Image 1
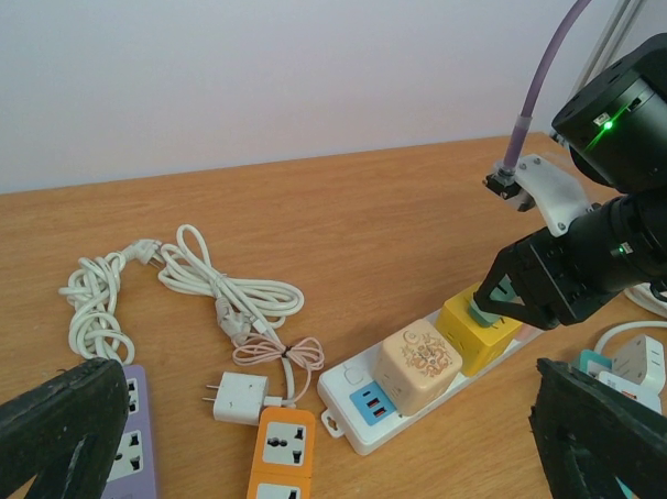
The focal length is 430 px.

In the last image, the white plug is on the right.
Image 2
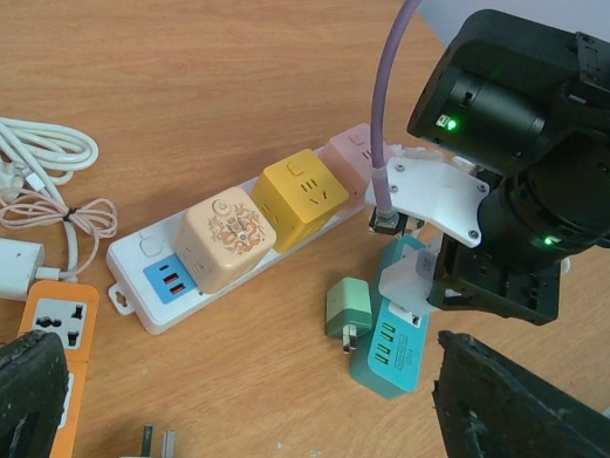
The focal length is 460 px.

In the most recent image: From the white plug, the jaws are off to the right as seen in the photo.
